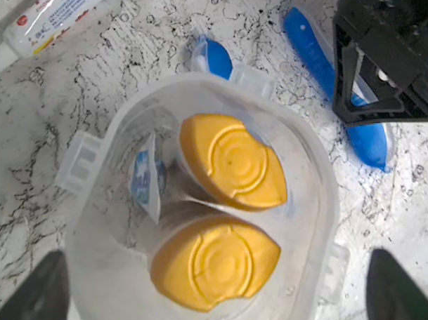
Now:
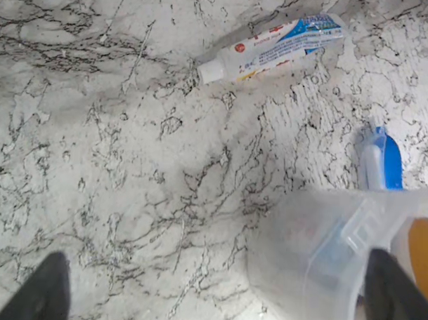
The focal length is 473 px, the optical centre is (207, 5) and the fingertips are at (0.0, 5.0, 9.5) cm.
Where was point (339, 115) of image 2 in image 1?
[160, 41]
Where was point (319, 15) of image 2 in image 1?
out of view
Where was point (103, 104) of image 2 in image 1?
out of view
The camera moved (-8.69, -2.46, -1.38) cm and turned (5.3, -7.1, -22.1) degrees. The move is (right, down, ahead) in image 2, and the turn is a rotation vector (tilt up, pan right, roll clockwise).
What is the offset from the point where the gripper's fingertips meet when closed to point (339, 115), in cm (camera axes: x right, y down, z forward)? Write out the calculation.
Match in image 1: (160, 41)
Lens distortion: small
Corrected for the turn = (160, 41) rotated by (-5.3, 7.1, 22.1) degrees = (199, 75)
Shift in x = 199 - 339 = -140 px
Pixels from centre = 199 - 207 = -8 px
Depth = (focal length · move right - pixels from centre · move ahead) / shift = (473 · (-8.69) - (-8) · (-1.38)) / (-140) = (-4110.37 - 11.04) / (-140) = -4121.41 / (-140) = 29.4 cm
Right of the camera ≈ 8.1 cm
Down from the camera ≈ 6.4 cm
Offset = (right, down, depth) - fingertips = (8.1, 6.4, 29.4) - (0.0, 5.0, 9.5) = (8.1, 1.4, 19.9) cm
Between the fingers? no
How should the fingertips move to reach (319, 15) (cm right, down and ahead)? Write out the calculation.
Match in image 1: out of view, so can't triangulate
Depth by eye ≈ 29.9 cm
Right of the camera = (x - centre x) · depth / focal length = (319 - 207) · 29.9 / 473 = 7.1 cm
Down from the camera = (y - centre y) · depth / focal length = (15 - 5) · 29.9 / 473 = 0.6 cm
Offset = (right, down, depth) - fingertips = (7.1, 0.6, 29.9) - (0.0, 5.0, 9.5) = (7.1, -4.4, 20.4) cm
Between the fingers? no
